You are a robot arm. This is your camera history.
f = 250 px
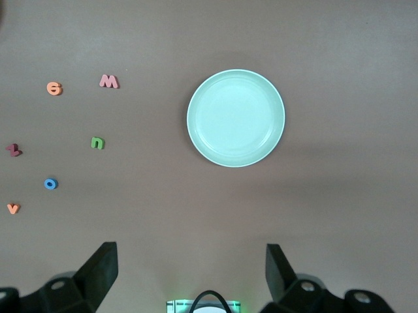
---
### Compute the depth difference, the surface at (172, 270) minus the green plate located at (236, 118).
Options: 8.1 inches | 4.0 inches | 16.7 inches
4.0 inches

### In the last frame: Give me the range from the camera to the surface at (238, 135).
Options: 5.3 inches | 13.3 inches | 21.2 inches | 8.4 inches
21.2 inches

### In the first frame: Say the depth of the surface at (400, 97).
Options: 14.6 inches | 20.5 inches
20.5 inches

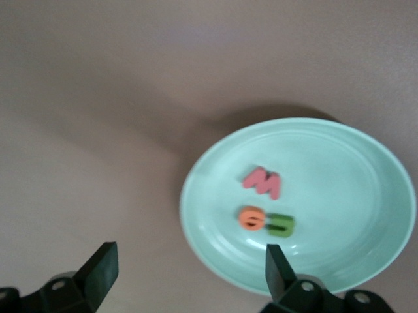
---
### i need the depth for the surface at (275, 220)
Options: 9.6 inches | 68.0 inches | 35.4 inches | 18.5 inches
9.6 inches

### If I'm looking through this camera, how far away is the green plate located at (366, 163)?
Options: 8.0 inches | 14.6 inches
8.0 inches

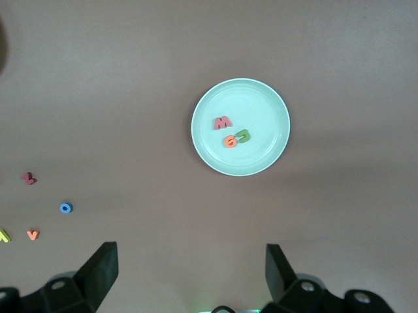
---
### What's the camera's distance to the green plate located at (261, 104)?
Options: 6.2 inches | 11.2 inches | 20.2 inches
20.2 inches

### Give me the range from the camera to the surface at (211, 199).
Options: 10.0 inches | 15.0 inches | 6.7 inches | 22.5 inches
22.5 inches

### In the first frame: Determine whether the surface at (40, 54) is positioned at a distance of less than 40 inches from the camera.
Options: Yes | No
Yes

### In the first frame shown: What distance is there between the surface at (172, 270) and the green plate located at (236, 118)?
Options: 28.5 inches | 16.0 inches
16.0 inches

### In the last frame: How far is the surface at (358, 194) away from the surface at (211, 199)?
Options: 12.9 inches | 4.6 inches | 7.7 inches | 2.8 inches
12.9 inches

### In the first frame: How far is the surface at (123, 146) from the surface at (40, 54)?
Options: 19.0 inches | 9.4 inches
9.4 inches

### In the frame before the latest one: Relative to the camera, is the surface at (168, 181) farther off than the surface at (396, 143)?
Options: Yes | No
Yes

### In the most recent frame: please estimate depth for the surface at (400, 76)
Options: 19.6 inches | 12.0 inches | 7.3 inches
19.6 inches

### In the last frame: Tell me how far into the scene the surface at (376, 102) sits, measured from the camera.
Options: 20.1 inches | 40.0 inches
20.1 inches

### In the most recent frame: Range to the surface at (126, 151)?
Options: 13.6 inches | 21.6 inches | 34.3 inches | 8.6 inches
21.6 inches

